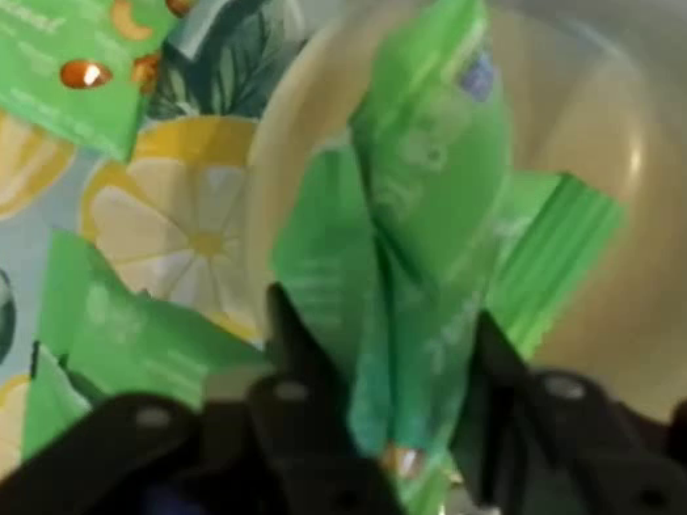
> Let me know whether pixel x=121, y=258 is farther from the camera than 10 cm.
Yes
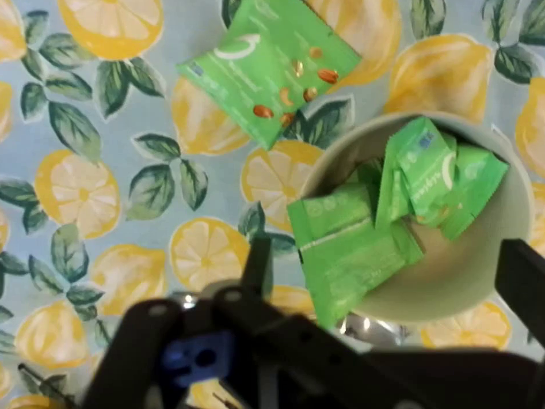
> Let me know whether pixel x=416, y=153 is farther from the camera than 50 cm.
No
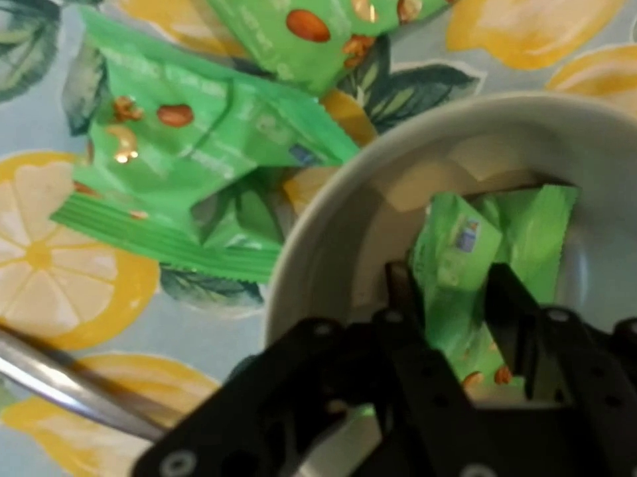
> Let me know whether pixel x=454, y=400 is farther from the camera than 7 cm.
Yes
